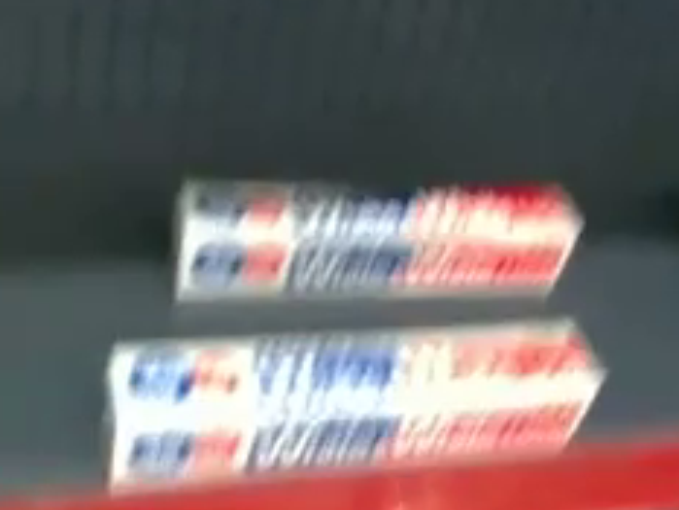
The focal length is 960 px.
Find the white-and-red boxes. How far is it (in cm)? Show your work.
Position in the image: (354, 400)
Edges: (106, 417), (602, 373)
Size in pixels = √((602 − 106)² + (417 − 373)²) = 498 px
Physical size ≈ 21.2 cm
Depth = focal length × physical size ÷ size in pixels = 960 × 21.2 ÷ 498 = 40.9 cm
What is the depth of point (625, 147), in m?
0.673
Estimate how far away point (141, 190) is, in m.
0.554
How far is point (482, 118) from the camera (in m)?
0.675
